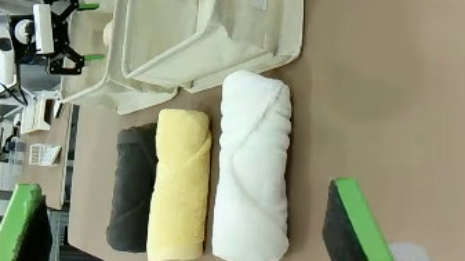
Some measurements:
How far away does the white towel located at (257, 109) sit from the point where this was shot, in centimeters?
54.5
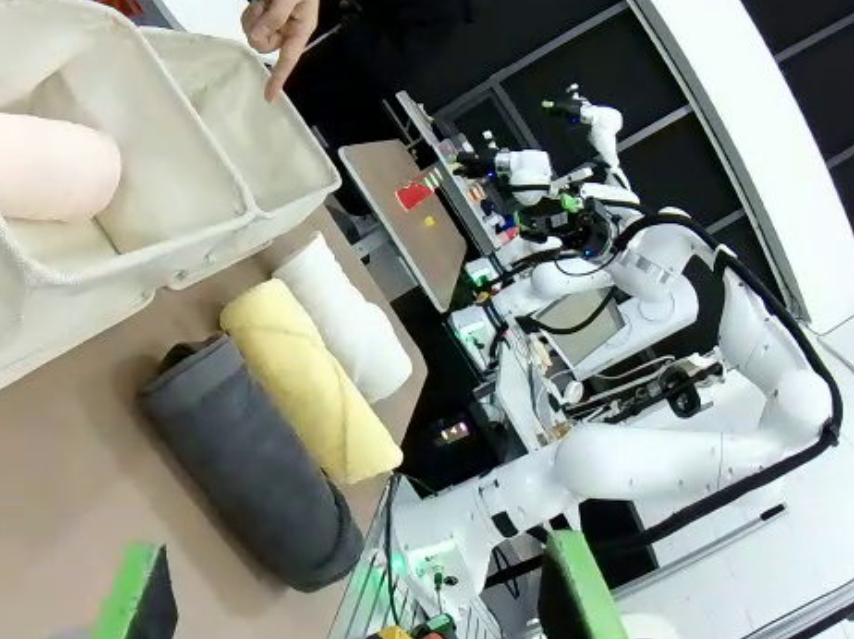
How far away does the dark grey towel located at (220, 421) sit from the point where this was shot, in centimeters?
47.0
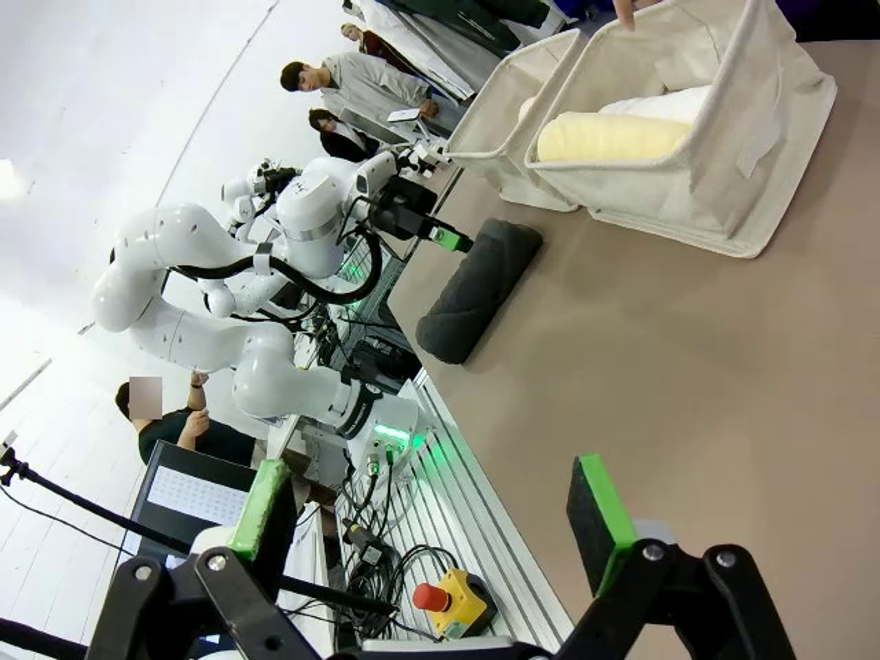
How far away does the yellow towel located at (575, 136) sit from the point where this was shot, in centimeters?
44.8
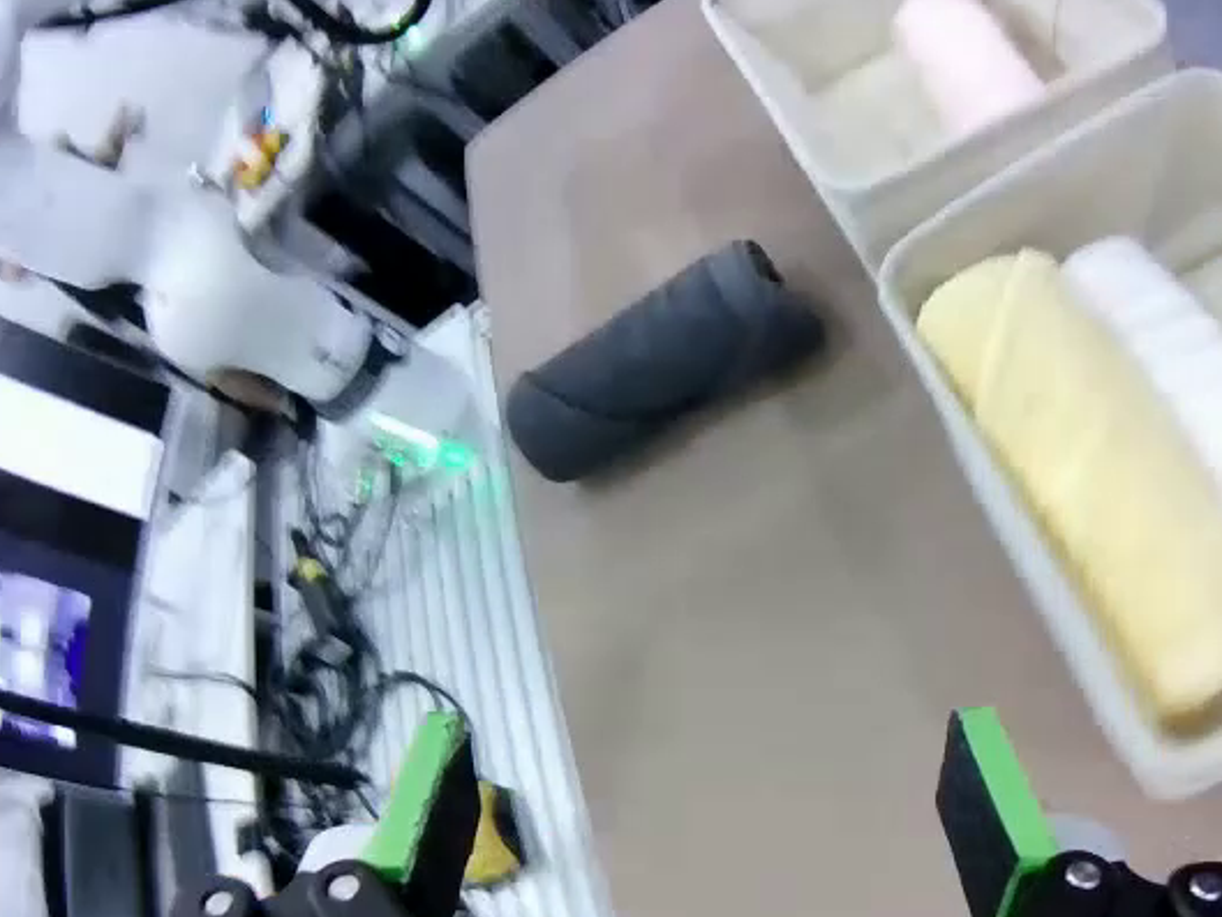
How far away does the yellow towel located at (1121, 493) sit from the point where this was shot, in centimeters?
30.0
